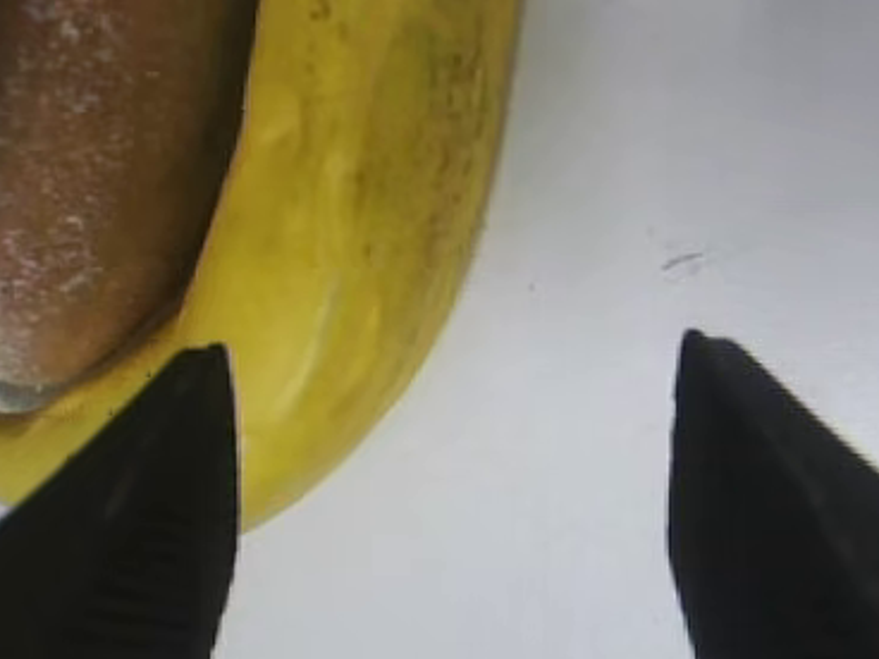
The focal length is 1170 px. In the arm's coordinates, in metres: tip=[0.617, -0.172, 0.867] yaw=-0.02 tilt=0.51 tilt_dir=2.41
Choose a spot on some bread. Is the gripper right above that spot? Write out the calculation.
Bread: at (51, 8)
Spot straight below the gripper: (623, 292)
Error right in the image ≈ -0.061 m
Error up in the image ≈ 0.044 m
Image right, in the arm's axes = (cos(yaw), sin(yaw)) = (cos(-0.02), sin(-0.02)) = (1.000, -0.020)
Image up, in the arm's axes = (-sin(yaw), cos(yaw)) = (0.020, 1.000)
Move = error right * image right + error up * image up = -0.061 * (1.000, -0.020) + 0.044 * (0.020, 1.000) = (-0.060, 0.045) m
Goal = tip + move = (0.617, -0.172) + (-0.060, 0.045) = (0.557, -0.127) m
Length of the move = sqrt((-0.060)^2 + 0.045^2) = 0.075 m
Lined up (within 0.02 m)? 0.075 >= 0.02, so no
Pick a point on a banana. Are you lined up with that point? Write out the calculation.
Banana: at (373, 82)
Spot straight below the gripper: (623, 292)
Error right in the image ≈ -0.026 m
Error up in the image ≈ 0.034 m
Image right, in the arm's axes = (cos(yaw), sin(yaw)) = (cos(-0.02), sin(-0.02)) = (1.000, -0.020)
Image up, in the arm's axes = (-sin(yaw), cos(yaw)) = (0.020, 1.000)
Move = error right * image right + error up * image up = -0.026 * (1.000, -0.020) + 0.034 * (0.020, 1.000) = (-0.025, 0.035) m
Goal = tip + move = (0.617, -0.172) + (-0.025, 0.035) = (0.592, -0.137) m
Length of the move = sqrt((-0.025)^2 + 0.035^2) = 0.043 m
Lined up (within 0.02 m)? 0.043 >= 0.02, so no
